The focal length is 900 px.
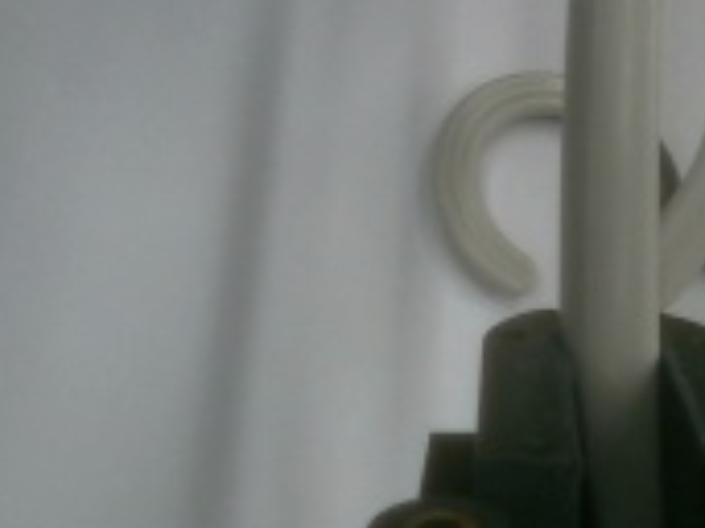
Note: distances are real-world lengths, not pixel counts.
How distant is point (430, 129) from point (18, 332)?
10.2 centimetres

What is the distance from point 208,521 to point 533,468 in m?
0.122

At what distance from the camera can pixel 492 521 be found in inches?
2.65

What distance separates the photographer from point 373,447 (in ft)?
0.629

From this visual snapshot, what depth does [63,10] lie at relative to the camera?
0.729 feet

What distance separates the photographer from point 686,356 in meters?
0.089

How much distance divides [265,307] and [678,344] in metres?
0.121

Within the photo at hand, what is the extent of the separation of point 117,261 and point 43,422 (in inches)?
1.43

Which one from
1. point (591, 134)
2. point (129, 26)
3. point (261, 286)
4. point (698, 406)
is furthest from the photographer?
point (129, 26)

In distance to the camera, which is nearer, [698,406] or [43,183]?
[698,406]

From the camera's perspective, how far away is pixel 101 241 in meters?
0.201

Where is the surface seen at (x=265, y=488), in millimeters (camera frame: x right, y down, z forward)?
(-17, 46, 185)

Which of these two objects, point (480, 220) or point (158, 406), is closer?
point (158, 406)

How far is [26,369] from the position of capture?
189 mm

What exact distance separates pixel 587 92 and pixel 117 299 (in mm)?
124

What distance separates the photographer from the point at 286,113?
0.220m

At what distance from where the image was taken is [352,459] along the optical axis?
0.190 meters

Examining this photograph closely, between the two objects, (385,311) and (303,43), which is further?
(303,43)

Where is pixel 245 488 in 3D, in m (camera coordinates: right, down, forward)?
(-0.021, 0.046, 0.185)

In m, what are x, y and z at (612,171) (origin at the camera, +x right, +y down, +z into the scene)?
(0.029, -0.010, 0.098)

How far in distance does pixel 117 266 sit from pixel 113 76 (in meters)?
0.046

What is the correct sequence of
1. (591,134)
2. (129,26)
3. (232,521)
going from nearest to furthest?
(591,134) → (232,521) → (129,26)

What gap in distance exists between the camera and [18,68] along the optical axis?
0.704 feet
